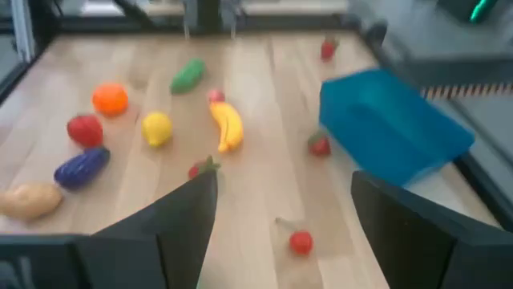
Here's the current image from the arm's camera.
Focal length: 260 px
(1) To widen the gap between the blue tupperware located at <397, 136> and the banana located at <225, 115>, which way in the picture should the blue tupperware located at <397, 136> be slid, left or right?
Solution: Right
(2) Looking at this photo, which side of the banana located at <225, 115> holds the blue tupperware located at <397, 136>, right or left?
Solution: Right
